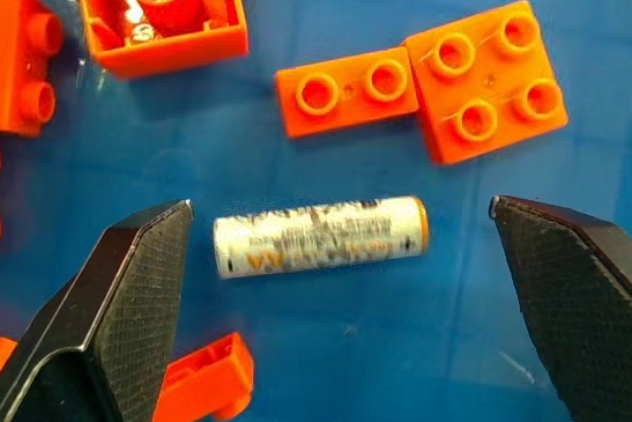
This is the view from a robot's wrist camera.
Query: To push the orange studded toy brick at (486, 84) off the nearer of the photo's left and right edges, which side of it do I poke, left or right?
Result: Left
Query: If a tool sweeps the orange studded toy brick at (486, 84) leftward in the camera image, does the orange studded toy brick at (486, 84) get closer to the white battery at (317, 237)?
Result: Yes
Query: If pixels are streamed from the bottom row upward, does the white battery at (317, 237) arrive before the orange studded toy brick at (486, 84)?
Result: Yes
